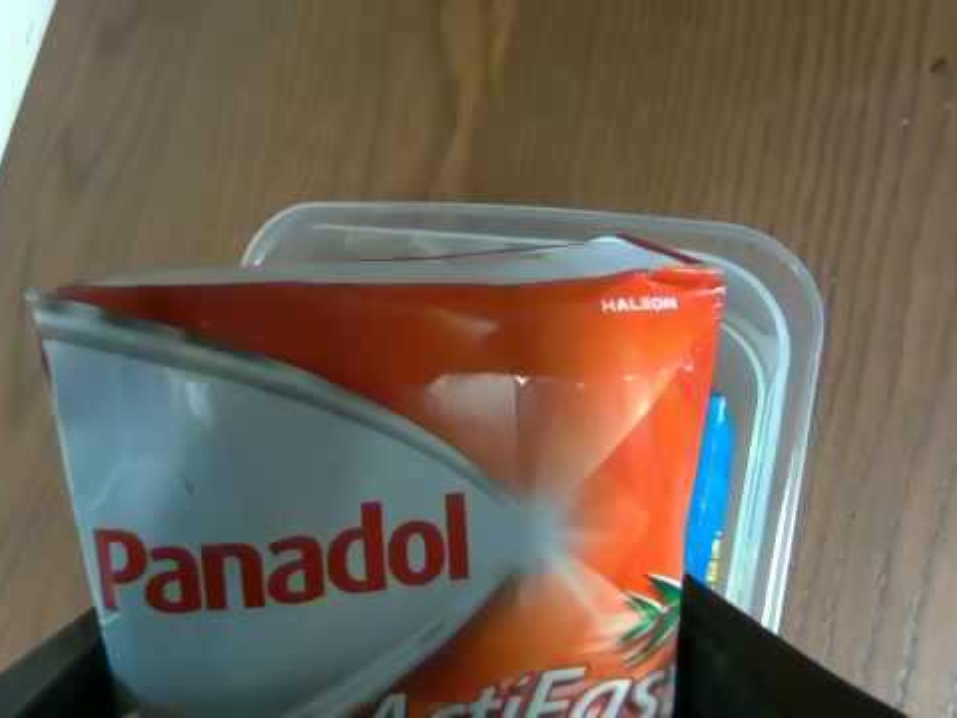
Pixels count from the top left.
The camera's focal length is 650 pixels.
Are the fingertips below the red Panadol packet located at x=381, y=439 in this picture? Yes.
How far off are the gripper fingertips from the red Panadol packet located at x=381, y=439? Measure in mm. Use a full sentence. The red Panadol packet located at x=381, y=439 lies roughly 43 mm from the fingertips.
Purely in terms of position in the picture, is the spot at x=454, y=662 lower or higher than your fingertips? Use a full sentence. The spot at x=454, y=662 is lower in the picture.
